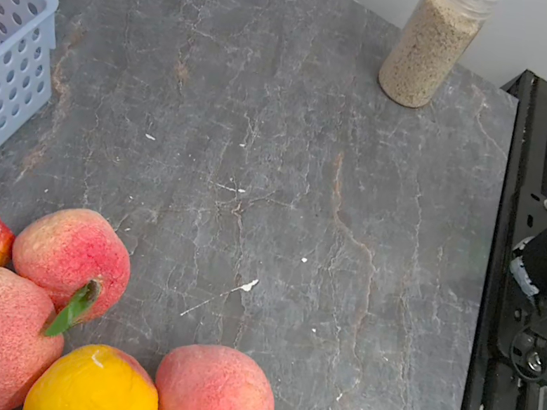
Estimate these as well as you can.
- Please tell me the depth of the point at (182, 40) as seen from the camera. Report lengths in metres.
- Roughly 0.491 m.
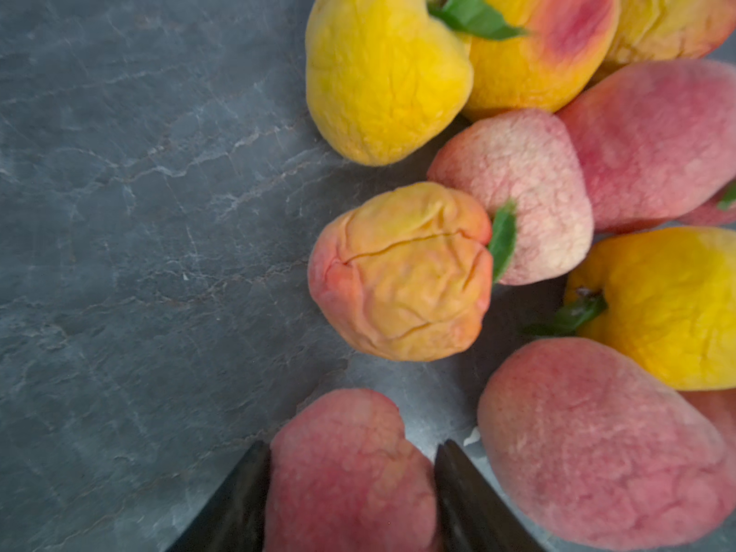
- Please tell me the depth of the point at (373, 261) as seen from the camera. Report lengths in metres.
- Roughly 0.103 m.
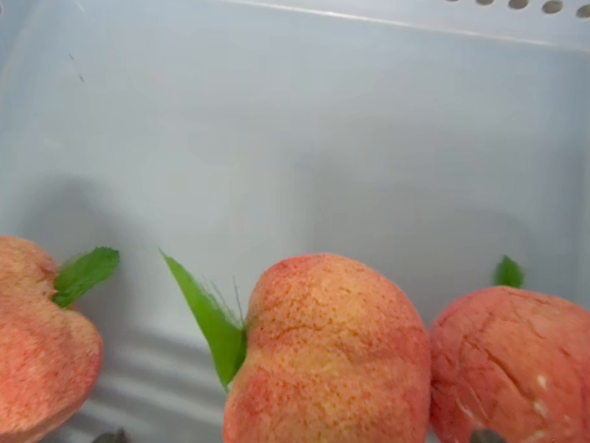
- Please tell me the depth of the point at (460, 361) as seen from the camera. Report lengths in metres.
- Roughly 0.126 m.
